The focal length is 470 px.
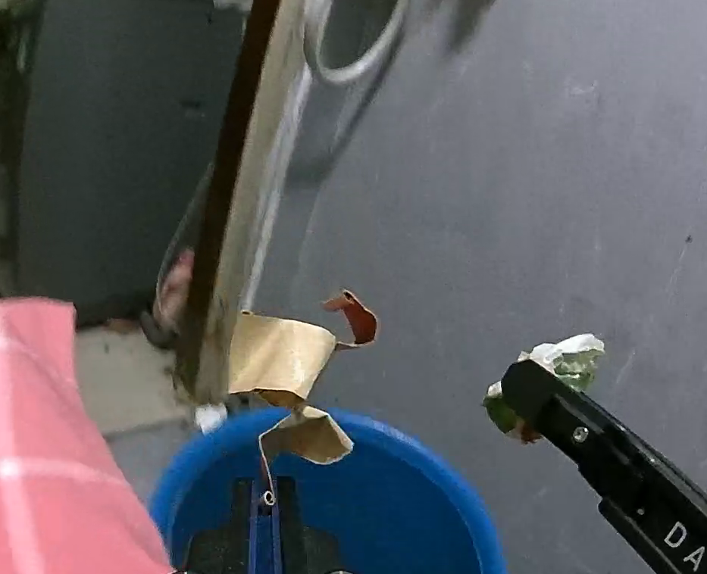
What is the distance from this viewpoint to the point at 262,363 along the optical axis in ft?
0.384

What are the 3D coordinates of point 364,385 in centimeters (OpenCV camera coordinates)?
(2.1, 17.4, 82.3)

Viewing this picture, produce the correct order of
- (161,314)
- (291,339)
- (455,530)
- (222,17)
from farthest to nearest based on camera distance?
(161,314) → (222,17) → (455,530) → (291,339)

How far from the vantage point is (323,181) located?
2.831 ft

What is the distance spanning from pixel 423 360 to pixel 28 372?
608mm

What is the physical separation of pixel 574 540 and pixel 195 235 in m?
1.060

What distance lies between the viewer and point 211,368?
0.936 metres

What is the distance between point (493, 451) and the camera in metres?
0.650

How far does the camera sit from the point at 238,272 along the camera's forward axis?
860 millimetres

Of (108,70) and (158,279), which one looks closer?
(108,70)

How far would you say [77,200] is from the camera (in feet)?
2.897

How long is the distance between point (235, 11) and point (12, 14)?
1.937 feet

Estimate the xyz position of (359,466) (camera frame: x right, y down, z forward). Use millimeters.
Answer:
(9, 164, 409)

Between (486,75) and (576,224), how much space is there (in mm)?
251

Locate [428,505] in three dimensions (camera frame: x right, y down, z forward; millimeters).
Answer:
(73, 188, 377)

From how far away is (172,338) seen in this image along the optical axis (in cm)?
110.7

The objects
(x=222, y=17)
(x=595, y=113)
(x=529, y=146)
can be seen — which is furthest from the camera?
(x=222, y=17)

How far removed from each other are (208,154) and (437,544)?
1029 millimetres

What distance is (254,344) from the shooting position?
12.0cm

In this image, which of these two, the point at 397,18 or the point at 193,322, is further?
the point at 193,322

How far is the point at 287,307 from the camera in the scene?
3.106 ft

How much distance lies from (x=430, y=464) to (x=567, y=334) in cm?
30.5

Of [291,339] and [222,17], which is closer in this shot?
[291,339]
